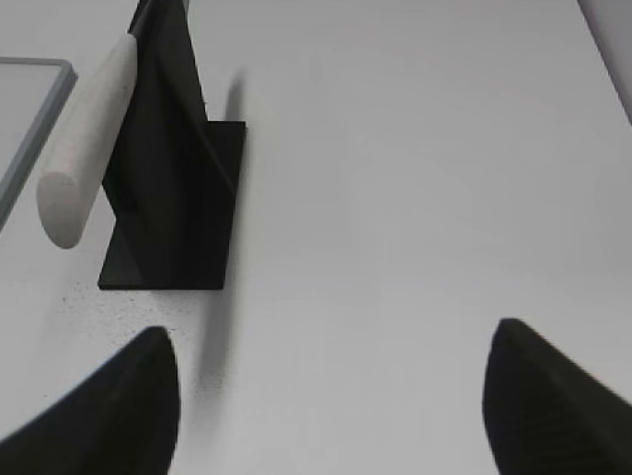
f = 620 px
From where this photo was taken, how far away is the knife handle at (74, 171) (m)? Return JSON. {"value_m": 0.25}
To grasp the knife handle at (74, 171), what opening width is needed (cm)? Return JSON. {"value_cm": 2}
